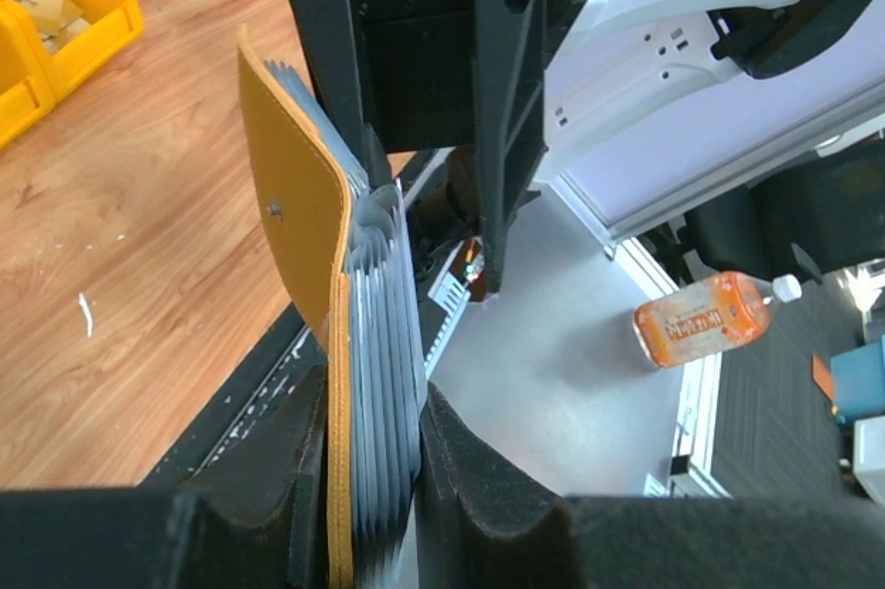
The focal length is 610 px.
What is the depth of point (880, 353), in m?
3.478
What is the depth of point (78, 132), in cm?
49.2
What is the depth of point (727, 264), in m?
2.165
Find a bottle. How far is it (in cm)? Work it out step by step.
Pixel: (694, 324)
Edge pixels: (706, 278), (734, 348)
Size in the image = sqrt((734 - 706)^2 + (348 - 278)^2) = 75 px
True size: about 9.7 cm
Distance = focal length * true size / size in the image = 610 * 9.7 / 75 = 78.9 cm
